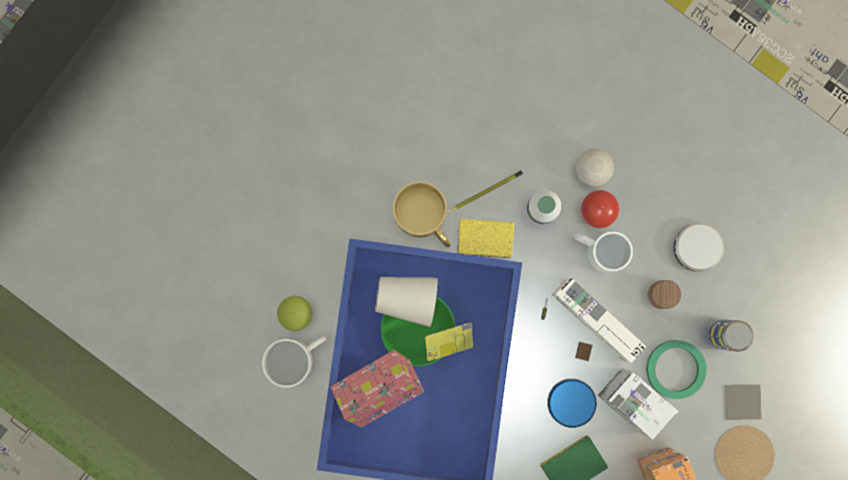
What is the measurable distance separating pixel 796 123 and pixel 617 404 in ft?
2.018

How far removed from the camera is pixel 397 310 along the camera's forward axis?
269.1cm

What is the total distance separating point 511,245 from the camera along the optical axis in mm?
2755

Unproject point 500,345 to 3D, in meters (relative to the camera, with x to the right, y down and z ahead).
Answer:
(0.134, 0.185, 2.783)

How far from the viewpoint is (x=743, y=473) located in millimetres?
2772

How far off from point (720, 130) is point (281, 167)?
779mm

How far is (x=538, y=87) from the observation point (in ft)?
9.207

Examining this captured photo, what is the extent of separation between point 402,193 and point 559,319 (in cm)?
35.5

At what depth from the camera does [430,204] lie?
109.97 inches

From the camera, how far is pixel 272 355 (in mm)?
2782

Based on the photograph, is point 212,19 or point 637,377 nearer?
point 637,377

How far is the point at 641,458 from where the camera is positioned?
275.8 cm

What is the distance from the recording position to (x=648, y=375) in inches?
108.76

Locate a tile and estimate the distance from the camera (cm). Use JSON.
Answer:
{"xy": [743, 402], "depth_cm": 277.7}

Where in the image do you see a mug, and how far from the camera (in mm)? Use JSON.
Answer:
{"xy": [607, 251], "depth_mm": 2790}

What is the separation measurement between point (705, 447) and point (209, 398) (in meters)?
0.875

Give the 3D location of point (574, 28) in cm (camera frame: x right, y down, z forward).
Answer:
(26.7, -37.5, 281.1)

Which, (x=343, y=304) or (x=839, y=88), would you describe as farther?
(x=839, y=88)
